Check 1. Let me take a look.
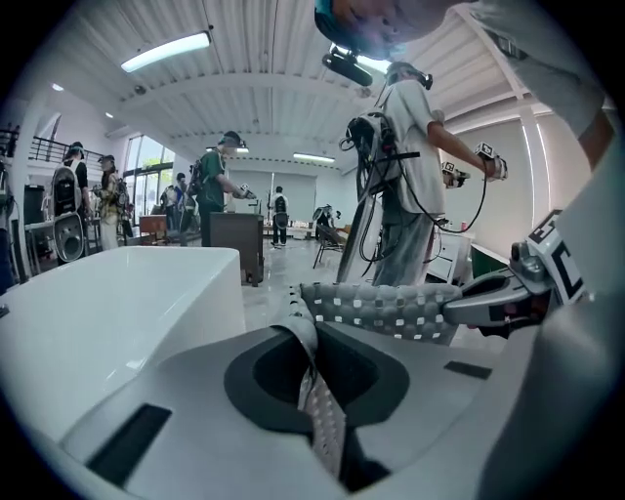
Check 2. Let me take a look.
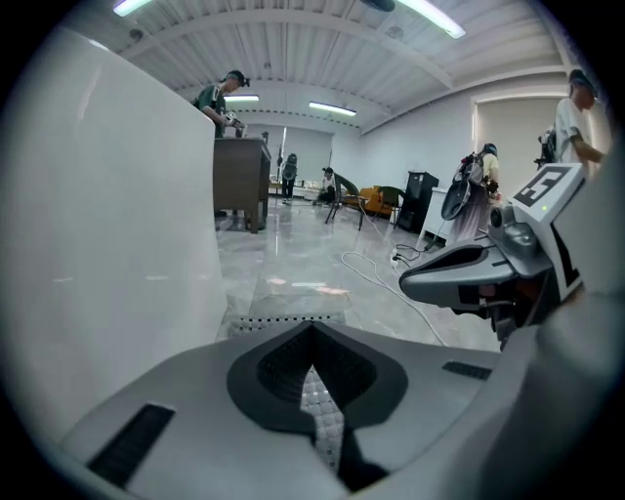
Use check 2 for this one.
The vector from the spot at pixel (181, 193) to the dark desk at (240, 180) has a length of 0.96 meters.
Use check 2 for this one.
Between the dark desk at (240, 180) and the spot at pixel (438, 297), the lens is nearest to the spot at pixel (438, 297).
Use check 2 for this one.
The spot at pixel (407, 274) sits 0.13 meters from the camera.
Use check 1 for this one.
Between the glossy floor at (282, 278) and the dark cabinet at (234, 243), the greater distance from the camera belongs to the glossy floor.
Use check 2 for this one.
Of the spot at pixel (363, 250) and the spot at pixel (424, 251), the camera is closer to the spot at pixel (363, 250).
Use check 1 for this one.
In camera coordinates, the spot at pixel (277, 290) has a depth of 1.46 meters.
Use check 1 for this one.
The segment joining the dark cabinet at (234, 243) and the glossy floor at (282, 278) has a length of 0.72 meters.
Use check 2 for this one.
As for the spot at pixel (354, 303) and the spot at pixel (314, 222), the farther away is the spot at pixel (314, 222).
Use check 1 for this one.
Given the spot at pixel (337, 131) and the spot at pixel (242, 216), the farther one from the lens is the spot at pixel (337, 131).
